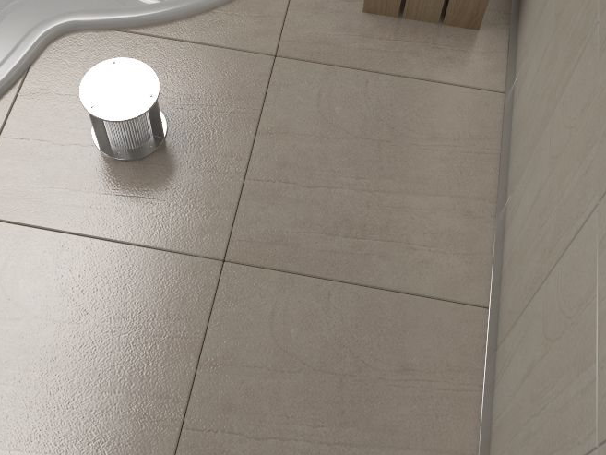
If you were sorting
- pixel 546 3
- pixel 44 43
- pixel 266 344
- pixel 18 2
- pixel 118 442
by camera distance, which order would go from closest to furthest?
1. pixel 118 442
2. pixel 266 344
3. pixel 546 3
4. pixel 44 43
5. pixel 18 2

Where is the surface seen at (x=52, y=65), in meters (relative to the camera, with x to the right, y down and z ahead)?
(-0.53, -0.34, 1.71)

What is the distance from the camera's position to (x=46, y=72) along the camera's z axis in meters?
1.70

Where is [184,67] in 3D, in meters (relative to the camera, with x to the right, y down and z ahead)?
(-0.25, -0.34, 1.72)

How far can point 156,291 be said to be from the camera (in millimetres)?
1471

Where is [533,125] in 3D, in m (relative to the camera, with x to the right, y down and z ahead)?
(0.41, -0.18, 1.46)

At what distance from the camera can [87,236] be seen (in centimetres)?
152

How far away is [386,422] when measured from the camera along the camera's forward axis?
4.50ft

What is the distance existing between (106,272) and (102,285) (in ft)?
0.09

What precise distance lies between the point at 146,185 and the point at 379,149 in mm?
467

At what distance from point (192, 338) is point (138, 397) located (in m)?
0.14

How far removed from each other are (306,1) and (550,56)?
617 mm

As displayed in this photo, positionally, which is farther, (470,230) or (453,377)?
(470,230)

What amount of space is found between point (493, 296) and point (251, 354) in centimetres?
45

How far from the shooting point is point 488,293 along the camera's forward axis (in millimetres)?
1497

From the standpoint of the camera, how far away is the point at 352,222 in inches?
61.3

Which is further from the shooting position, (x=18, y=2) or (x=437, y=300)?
(x=18, y=2)

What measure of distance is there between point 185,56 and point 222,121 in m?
0.19

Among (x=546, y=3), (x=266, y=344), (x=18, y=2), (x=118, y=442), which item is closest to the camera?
(x=118, y=442)

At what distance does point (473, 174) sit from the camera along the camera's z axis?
5.32 feet

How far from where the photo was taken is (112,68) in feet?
5.08

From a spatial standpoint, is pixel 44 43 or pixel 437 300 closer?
pixel 437 300

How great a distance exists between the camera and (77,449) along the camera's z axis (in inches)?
52.3
